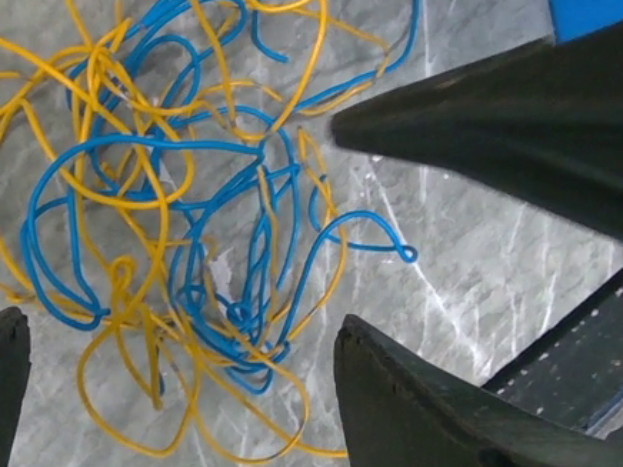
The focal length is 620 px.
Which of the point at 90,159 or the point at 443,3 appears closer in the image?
the point at 90,159

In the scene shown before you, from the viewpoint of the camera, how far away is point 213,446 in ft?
0.783

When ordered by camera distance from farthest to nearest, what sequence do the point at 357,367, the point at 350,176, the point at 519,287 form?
the point at 519,287 > the point at 350,176 > the point at 357,367

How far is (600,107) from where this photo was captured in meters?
0.103

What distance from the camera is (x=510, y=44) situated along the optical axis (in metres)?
0.289

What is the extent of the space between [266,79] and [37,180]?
90 millimetres

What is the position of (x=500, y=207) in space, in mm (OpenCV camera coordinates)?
(85, -12, 303)

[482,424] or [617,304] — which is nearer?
[482,424]

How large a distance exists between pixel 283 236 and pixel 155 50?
84mm

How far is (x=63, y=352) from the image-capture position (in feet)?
0.655

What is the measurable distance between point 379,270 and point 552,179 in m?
0.131

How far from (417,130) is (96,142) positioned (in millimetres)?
100

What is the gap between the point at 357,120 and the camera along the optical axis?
14.5 cm

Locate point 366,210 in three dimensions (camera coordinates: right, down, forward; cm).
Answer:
(2.1, -0.9, 26.1)

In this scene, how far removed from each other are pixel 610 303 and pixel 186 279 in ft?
0.817

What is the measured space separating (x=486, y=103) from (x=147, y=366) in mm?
152

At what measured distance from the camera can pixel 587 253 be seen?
344 millimetres

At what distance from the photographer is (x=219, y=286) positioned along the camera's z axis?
229 millimetres

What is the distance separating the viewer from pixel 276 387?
251mm

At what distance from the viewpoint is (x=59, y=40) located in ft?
0.603

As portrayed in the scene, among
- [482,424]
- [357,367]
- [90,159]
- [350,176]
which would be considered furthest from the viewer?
[350,176]

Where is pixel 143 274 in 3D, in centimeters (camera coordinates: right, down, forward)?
(-5.9, 1.5, 21.1)

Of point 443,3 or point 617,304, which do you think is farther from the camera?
point 617,304
